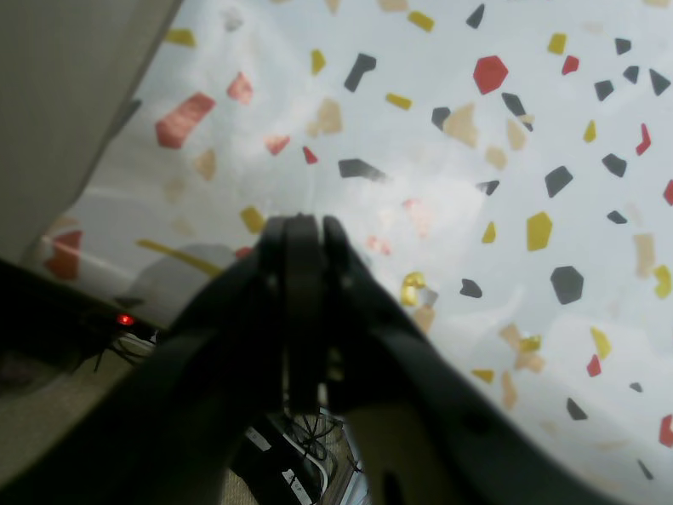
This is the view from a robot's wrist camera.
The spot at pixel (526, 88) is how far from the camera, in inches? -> 7 in
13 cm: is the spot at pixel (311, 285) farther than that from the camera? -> no
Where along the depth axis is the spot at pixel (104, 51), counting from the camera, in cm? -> 15 cm
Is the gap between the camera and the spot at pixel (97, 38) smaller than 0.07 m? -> no
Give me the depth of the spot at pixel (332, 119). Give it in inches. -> 6 in
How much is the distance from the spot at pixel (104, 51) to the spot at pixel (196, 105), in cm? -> 4 cm
